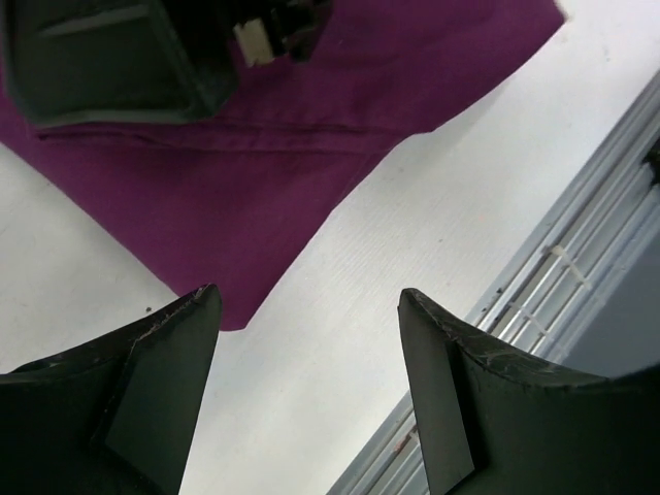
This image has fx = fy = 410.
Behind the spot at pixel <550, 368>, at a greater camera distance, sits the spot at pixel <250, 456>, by 21.0 cm.
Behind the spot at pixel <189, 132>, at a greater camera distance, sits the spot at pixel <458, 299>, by 14.7 cm.
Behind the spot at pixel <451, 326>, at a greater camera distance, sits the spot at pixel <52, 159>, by 8.8 cm.
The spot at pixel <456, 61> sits 21.3 cm from the camera.
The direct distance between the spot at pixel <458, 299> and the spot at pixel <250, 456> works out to 19.9 cm.
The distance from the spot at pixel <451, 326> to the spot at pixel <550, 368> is 3.0 cm.
